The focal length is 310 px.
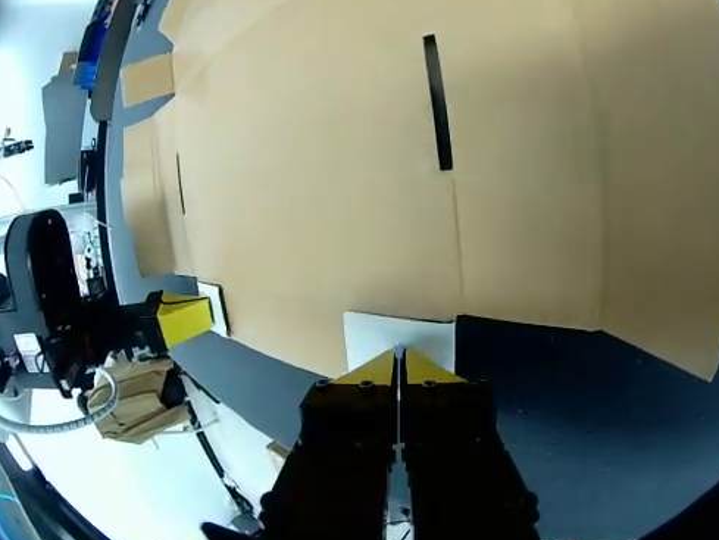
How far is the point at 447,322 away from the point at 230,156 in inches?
5.46

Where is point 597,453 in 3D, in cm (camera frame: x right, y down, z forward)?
(8.1, 7.0, 7.1)

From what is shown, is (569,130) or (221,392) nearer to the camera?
(569,130)

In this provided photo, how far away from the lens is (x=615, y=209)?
0.193ft

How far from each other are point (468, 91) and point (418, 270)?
2.28 inches

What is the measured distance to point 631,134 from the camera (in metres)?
0.051

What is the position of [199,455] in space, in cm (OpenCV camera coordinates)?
(-214.1, 240.0, 308.4)

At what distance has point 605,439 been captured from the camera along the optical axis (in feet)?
0.227

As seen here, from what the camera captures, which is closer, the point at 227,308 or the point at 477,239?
the point at 477,239

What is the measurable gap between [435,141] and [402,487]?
6.24 inches

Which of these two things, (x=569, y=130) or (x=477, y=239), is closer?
(x=569, y=130)

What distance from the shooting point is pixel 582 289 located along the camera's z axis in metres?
0.069

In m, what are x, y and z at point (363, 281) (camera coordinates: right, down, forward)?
(0.002, 0.004, 0.113)

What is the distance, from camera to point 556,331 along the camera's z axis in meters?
0.075

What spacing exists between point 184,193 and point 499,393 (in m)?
0.227

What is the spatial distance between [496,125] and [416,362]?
2.99 inches

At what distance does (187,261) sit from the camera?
0.699 ft

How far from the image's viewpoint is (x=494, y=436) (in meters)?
0.062

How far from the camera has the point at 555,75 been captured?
5.9 centimetres

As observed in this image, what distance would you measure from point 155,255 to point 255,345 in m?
0.150

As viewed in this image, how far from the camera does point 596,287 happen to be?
0.066 m

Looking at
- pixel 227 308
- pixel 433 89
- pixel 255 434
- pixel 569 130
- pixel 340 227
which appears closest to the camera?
pixel 569 130

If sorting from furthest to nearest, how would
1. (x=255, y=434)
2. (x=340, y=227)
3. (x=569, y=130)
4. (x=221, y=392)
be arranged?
(x=255, y=434) → (x=221, y=392) → (x=340, y=227) → (x=569, y=130)
